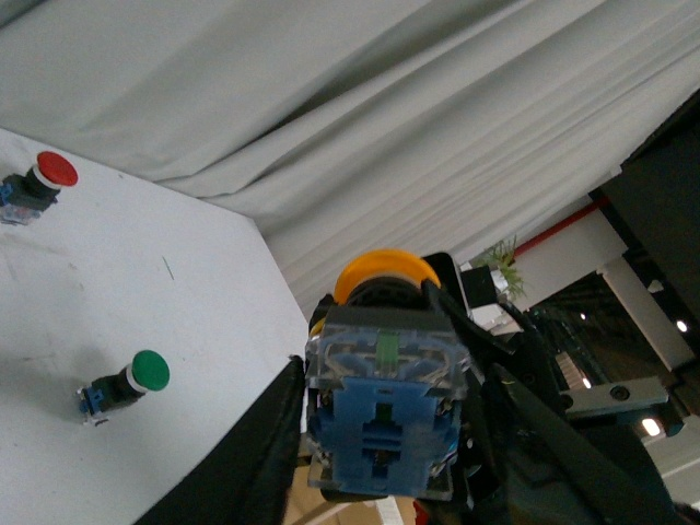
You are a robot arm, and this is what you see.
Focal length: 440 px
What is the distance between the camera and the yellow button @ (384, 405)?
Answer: Close to 9.1 centimeters.
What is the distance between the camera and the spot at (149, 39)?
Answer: Close to 42.5 centimeters.
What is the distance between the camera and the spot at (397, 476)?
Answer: Close to 10.0 centimeters.
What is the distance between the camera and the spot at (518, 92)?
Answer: Close to 85.9 centimeters.
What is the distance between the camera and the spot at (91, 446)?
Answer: Close to 36.3 centimeters.
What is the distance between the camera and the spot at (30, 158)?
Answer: Close to 47.6 centimeters.
